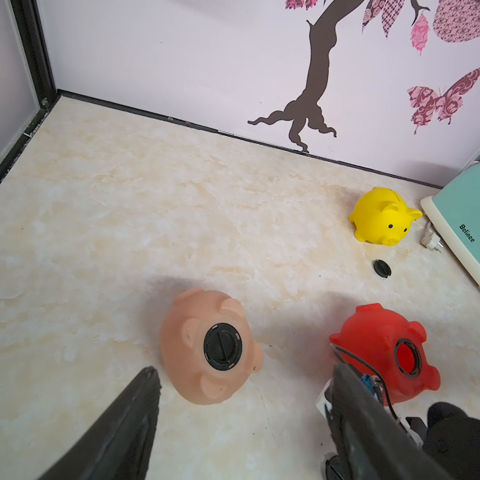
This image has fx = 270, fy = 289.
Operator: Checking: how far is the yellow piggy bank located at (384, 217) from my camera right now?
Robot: 52.5 cm
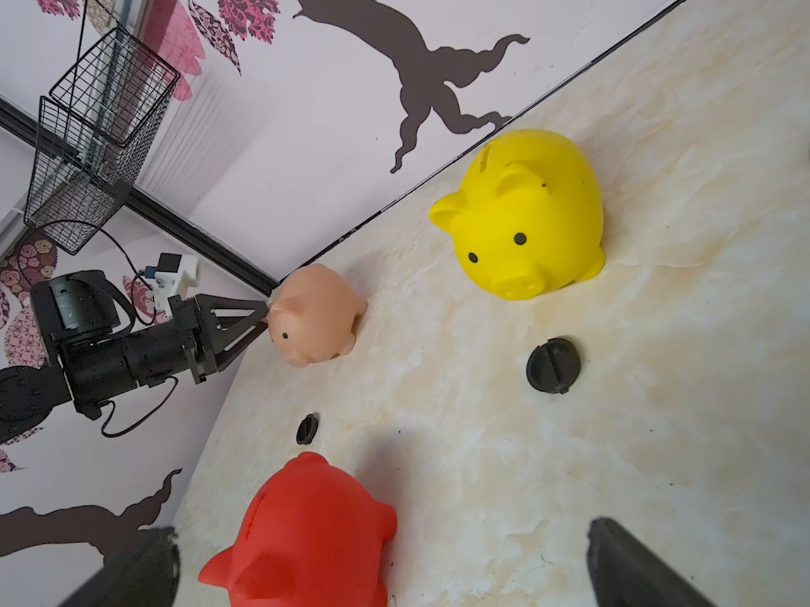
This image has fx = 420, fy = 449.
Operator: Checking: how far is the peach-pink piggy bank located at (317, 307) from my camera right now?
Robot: 51.1 cm
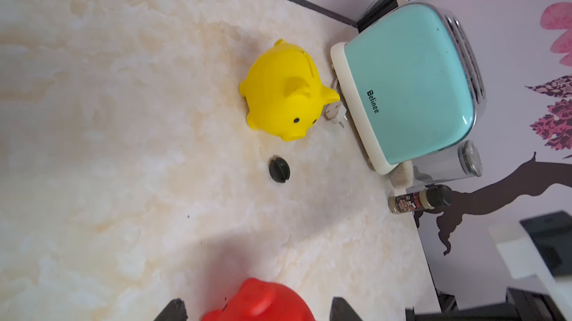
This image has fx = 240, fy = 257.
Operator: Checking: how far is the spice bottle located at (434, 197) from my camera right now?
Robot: 47.1 cm
